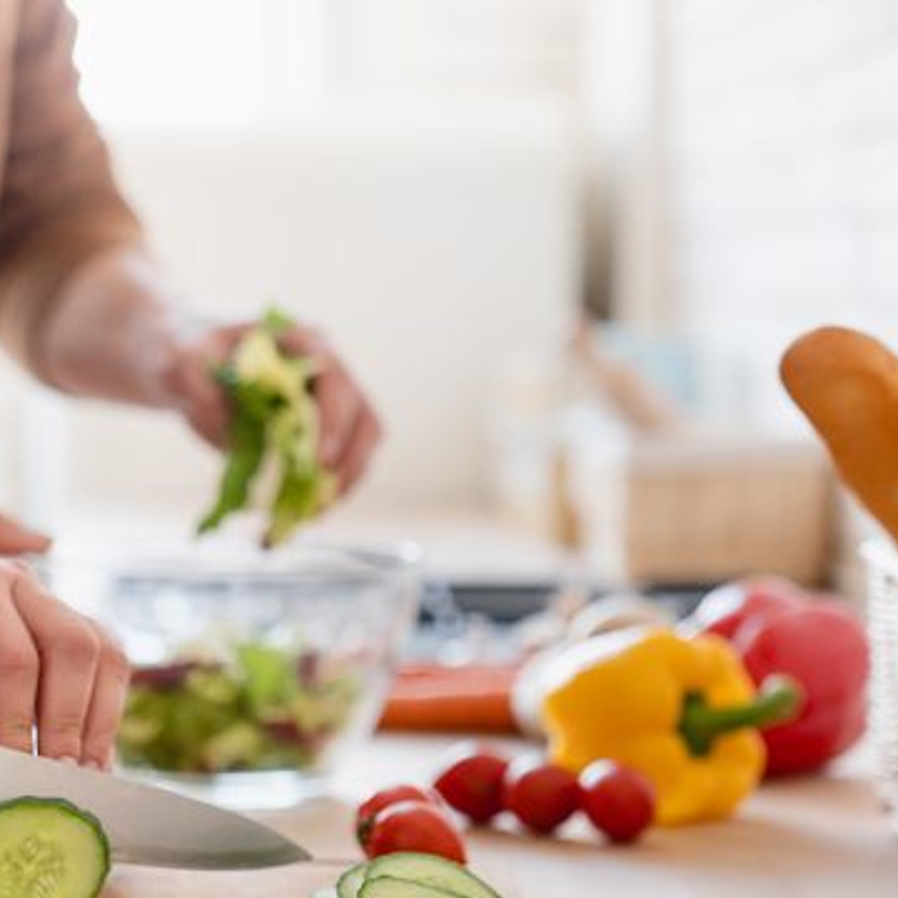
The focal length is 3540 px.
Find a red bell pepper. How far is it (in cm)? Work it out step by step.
Position in the image: (799, 657)
Edge pixels: (749, 579), (844, 749)
Size in the image = sqrt((844 - 749)^2 + (749 - 579)^2) = 195 px
Real size: about 9.5 cm
Depth = focal length * real size / size in the image = 3540 * 9.5 / 195 = 172.5 cm
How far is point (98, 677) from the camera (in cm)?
137.8
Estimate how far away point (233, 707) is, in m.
1.628
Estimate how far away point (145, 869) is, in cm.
142.9
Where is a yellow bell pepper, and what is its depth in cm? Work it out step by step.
Position in the image: (667, 717)
Edge pixels: (550, 684), (762, 744)
Size in the image = sqrt((762 - 550)^2 + (744 - 684)^2) = 220 px
Real size: about 10.3 cm
Depth = focal length * real size / size in the image = 3540 * 10.3 / 220 = 165.7 cm
